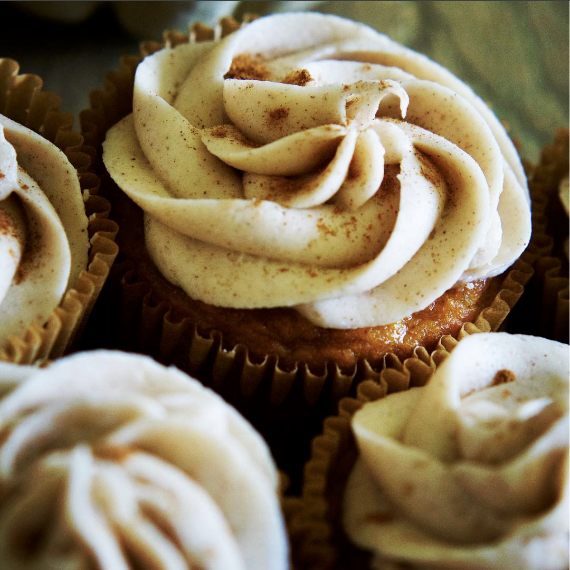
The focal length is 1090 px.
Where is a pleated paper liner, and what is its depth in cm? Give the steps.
Location: (234, 364)
Edge pixels: (80, 118), (334, 405)
Size in the image = √((334 - 80)² + (405 - 118)²) = 383 px
Actual size ≈ 5.8 cm
Depth = focal length × actual size / size in the image = 1090 × 5.8 / 383 = 16.5 cm
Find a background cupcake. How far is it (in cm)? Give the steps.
Location: (305, 208)
Edge pixels: (110, 174), (524, 242)
Size in the image = √((524 - 110)² + (242 - 174)²) = 420 px
Actual size ≈ 6.2 cm
Depth = focal length × actual size / size in the image = 1090 × 6.2 / 420 = 16.1 cm
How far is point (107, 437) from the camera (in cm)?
12.8
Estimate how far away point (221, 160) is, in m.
0.164
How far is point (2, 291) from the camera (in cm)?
14.8
